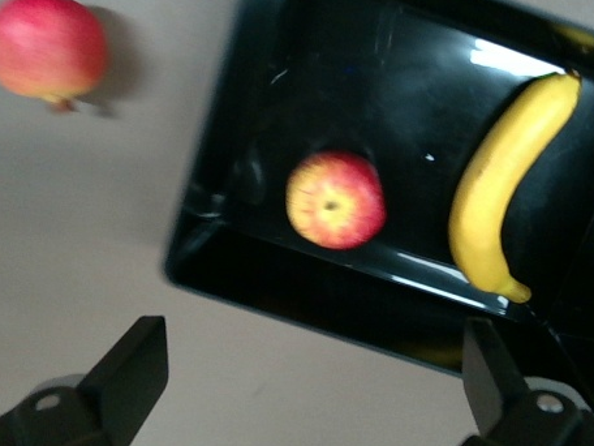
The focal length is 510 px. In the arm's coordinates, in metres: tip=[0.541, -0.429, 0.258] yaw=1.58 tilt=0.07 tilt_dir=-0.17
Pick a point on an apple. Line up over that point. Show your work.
Apple: pixel (335, 206)
Where the gripper would land: (335, 200)
Error right in the picture ≈ 0.000 m
Error up in the picture ≈ -0.004 m
Picture right, in the arm's axes = (cos(yaw), sin(yaw)) = (cos(1.58), sin(1.58)) = (-0.009, 1.000)
Picture up, in the arm's axes = (-sin(yaw), cos(yaw)) = (-1.000, -0.009)
Move = error right × picture right + error up × picture up = 0.000 × (-0.009, 1.000) + (-0.004) × (-1.000, -0.009) = (0.004, 0.000) m
New position = tip + move = (0.541, -0.429) + (0.004, 0.000) = (0.545, -0.429) m
Length of the move = √(0.004² + 0.000²) = 0.004 m
Lined up before the move (within 0.02 m)? 0.004 < 0.02, so yes
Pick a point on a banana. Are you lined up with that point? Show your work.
Banana: pixel (541, 110)
Where the gripper would land: (335, 200)
Error right in the picture ≈ 0.150 m
Error up in the picture ≈ 0.060 m
Picture right, in the arm's axes = (cos(yaw), sin(yaw)) = (cos(1.58), sin(1.58)) = (-0.009, 1.000)
Picture up, in the arm's axes = (-sin(yaw), cos(yaw)) = (-1.000, -0.009)
Move = error right × picture right + error up × picture up = 0.150 × (-0.009, 1.000) + 0.060 × (-1.000, -0.009) = (-0.061, 0.149) m
New position = tip + move = (0.541, -0.429) + (-0.061, 0.149) = (0.480, -0.280) m
Length of the move = √((-0.061)² + 0.149²) = 0.161 m
Lined up (within 0.02 m)? 0.161 ≥ 0.02, so no
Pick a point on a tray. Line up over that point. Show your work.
Tray: pixel (364, 54)
Where the gripper would land: (335, 200)
Error right in the picture ≈ 0.022 m
Error up in the picture ≈ 0.103 m
Picture right, in the arm's axes = (cos(yaw), sin(yaw)) = (cos(1.58), sin(1.58)) = (-0.009, 1.000)
Picture up, in the arm's axes = (-sin(yaw), cos(yaw)) = (-1.000, -0.009)
Move = error right × picture right + error up × picture up = 0.022 × (-0.009, 1.000) + 0.103 × (-1.000, -0.009) = (-0.103, 0.021) m
New position = tip + move = (0.541, -0.429) + (-0.103, 0.021) = (0.438, -0.408) m
Length of the move = √((-0.103)² + 0.021²) = 0.105 m
Lined up before the move (within 0.02 m)? 0.105 ≥ 0.02, so no
